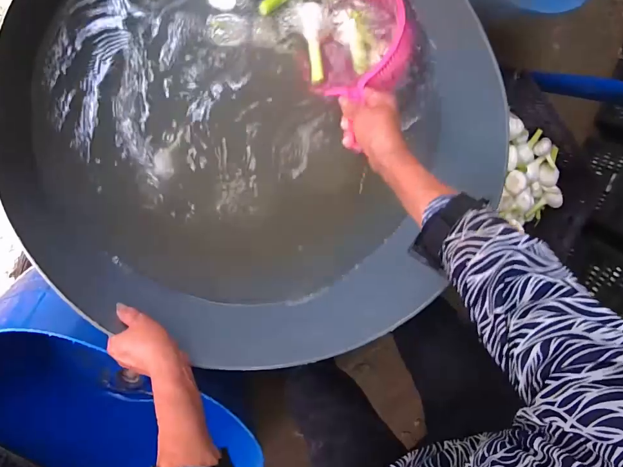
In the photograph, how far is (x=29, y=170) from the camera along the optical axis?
41.4 centimetres

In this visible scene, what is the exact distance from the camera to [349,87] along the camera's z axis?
1.634 ft

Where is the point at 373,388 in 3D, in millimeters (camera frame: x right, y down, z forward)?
(211, 497, 1197)

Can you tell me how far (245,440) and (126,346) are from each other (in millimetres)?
280

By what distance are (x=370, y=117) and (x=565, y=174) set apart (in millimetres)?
681

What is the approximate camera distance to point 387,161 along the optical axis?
42.9cm

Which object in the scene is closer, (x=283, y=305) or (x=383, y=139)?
(x=383, y=139)

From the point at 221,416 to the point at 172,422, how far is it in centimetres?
21.3

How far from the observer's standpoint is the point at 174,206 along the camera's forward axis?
20.17 inches

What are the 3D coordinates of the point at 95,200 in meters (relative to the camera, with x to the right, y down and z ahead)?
(-0.294, -0.043, 0.483)

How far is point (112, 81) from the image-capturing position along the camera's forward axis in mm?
422

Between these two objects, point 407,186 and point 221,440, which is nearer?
point 407,186

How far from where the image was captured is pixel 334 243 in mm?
617

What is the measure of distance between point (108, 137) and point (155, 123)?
65 mm

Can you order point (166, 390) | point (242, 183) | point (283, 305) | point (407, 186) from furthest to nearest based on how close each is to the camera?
point (283, 305)
point (242, 183)
point (407, 186)
point (166, 390)

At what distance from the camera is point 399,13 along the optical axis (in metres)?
0.447

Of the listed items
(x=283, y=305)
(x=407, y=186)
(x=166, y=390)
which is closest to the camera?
(x=166, y=390)

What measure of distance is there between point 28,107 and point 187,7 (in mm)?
237

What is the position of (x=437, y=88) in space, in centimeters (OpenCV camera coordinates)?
(19.1, -20.7, 53.3)

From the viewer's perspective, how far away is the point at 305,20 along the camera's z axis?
0.467 metres

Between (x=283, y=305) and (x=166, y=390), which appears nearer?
(x=166, y=390)

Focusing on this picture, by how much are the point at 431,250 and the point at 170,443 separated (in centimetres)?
32.7

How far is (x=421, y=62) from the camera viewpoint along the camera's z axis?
52.0cm
